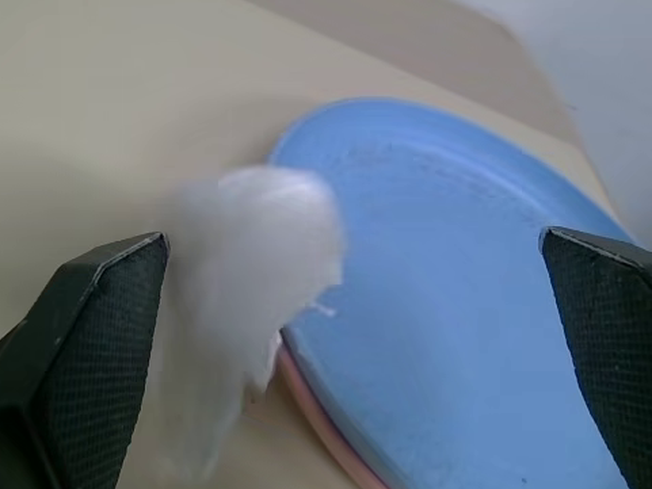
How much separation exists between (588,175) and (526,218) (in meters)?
0.142

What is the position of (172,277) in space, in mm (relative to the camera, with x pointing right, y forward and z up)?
(-28, 99, -6)

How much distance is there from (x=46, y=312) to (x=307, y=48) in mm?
296

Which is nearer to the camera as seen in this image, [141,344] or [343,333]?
[141,344]

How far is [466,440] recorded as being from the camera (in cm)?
17.4

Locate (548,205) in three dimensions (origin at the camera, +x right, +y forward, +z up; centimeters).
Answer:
(11.6, 28.3, 2.1)

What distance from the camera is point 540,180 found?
284 millimetres

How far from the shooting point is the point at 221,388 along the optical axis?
0.323ft

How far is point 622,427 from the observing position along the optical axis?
0.259ft

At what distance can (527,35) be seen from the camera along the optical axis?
0.593 m

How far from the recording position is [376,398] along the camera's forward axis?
0.546ft

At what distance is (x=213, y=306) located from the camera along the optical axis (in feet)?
0.317

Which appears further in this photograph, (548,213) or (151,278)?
(548,213)

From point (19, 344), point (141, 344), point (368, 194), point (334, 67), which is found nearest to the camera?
point (19, 344)

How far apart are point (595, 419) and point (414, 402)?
91 millimetres

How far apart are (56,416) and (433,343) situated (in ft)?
0.493

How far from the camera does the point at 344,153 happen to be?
237mm
